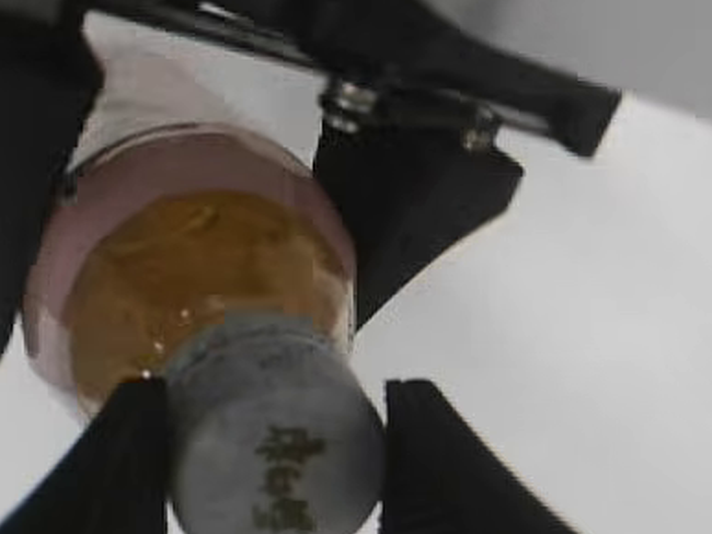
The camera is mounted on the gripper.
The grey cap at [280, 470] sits 1.4 centimetres from the gripper's fingertips.
